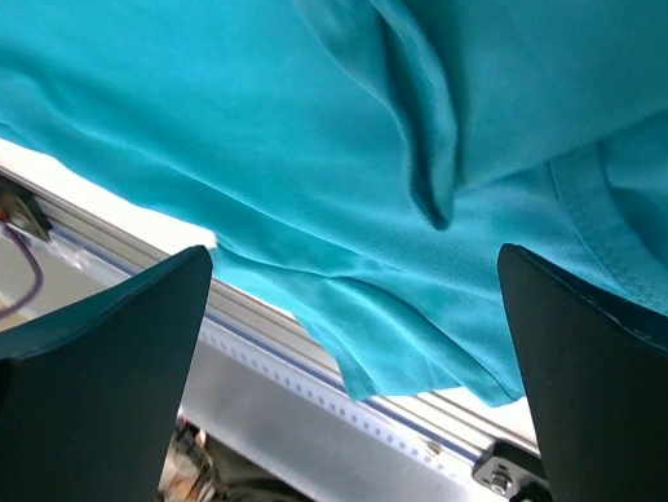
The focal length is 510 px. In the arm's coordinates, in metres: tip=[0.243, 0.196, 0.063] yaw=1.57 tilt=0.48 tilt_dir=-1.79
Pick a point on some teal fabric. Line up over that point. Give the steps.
Teal fabric: at (383, 82)
Where the gripper would land: (418, 156)
Error right in the picture ≈ -0.009 m
Error up in the picture ≈ 0.036 m
Picture right, in the arm's axes = (cos(yaw), sin(yaw)) = (cos(1.57), sin(1.57)) = (0.001, 1.000)
Picture up, in the arm's axes = (-sin(yaw), cos(yaw)) = (-1.000, 0.001)
Move = error right × picture right + error up × picture up = -0.009 × (0.001, 1.000) + 0.036 × (-1.000, 0.001) = (-0.036, -0.009) m
Target = tip + move = (0.243, 0.196) + (-0.036, -0.009) = (0.207, 0.187) m
Length of the move = √((-0.036)² + (-0.009)²) = 0.037 m
Lined up to begin with (within 0.02 m)? 0.037 ≥ 0.02, so no
